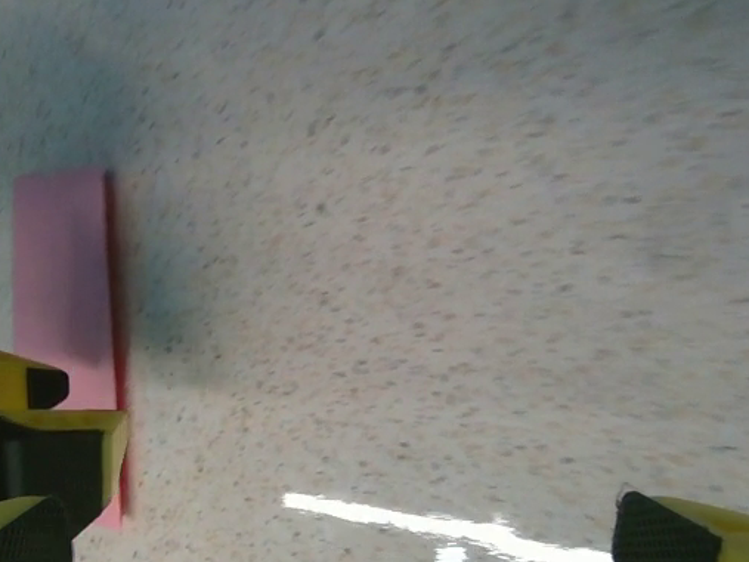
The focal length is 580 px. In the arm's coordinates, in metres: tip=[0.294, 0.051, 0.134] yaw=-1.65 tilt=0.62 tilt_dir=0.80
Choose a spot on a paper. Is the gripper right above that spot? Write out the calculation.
Paper: pixel (65, 275)
Where the gripper would land: (517, 382)
Offset right in the image: about -0.246 m
Offset up in the image: about 0.039 m
Image right, in the arm's axes = (cos(yaw), sin(yaw)) = (cos(-1.65), sin(-1.65)) = (-0.079, -0.997)
Image up, in the arm's axes = (-sin(yaw), cos(yaw)) = (0.997, -0.079)
Move = offset right * image right + offset up * image up = -0.246 * (-0.079, -0.997) + 0.039 * (0.997, -0.079) = (0.058, 0.242) m
Target = tip + move = (0.294, 0.051) + (0.058, 0.242) = (0.352, 0.293) m
Length of the move = sqrt(0.058^2 + 0.242^2) = 0.249 m
Lined up (within 0.02 m)? 0.249 >= 0.02, so no
